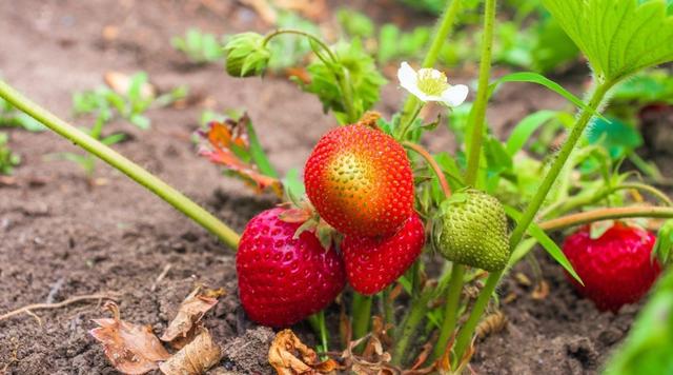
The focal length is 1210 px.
Looking through the camera, the green stem near [531, 215] is about 14.1 inches away.
Of the ripe red strawberry near [285, 272] and the withered leaf near [236, 153], the one in front from the camera's view is the ripe red strawberry.
Straight-line distance, the ripe red strawberry near [285, 272] to the point at [585, 12]: 4.7 inches.
In the real scene, the withered leaf near [236, 153] and the green stem near [531, 215] are separated by 5.1 inches, point to point.
The distance from the camera to the unripe green strawberry near [473, 231] is 13.6 inches.
The point at [585, 12] has a depth from the camera of 13.1 inches.
